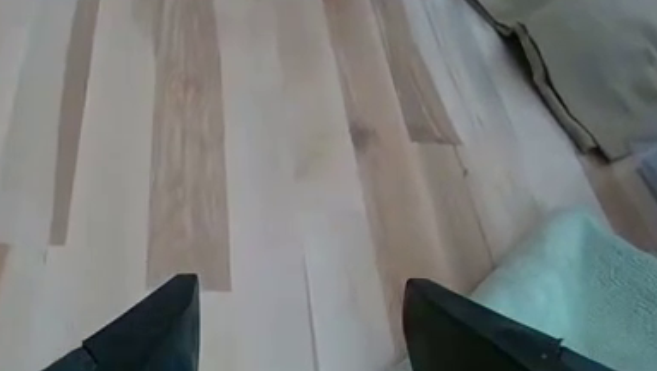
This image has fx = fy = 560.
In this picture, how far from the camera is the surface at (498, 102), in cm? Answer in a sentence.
The camera sees the surface at (498, 102) at a depth of 45.5 centimetres.
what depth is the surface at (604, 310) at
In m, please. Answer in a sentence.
The surface at (604, 310) appears at a camera distance of 0.302 metres.
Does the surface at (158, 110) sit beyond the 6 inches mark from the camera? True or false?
true
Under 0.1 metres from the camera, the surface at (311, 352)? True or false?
false
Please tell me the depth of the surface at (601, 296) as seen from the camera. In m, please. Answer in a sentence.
The surface at (601, 296) is at a depth of 0.307 metres.
